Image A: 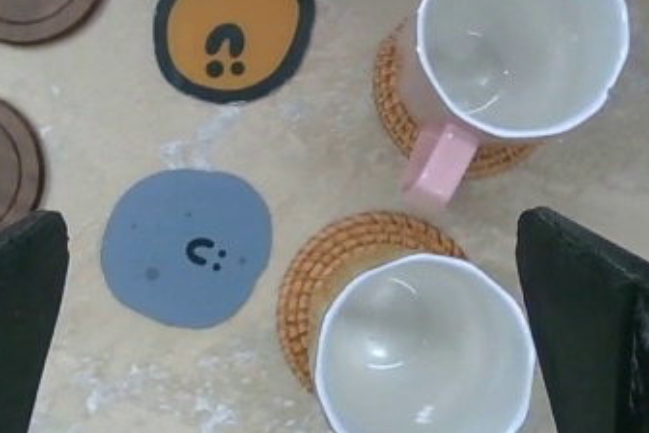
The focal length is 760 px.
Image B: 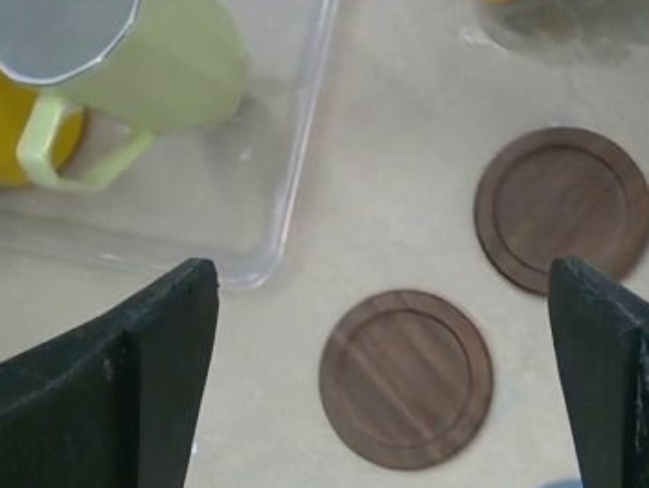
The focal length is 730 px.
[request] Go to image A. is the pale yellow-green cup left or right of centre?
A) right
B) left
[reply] A
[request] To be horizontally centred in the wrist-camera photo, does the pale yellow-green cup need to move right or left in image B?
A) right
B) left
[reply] A
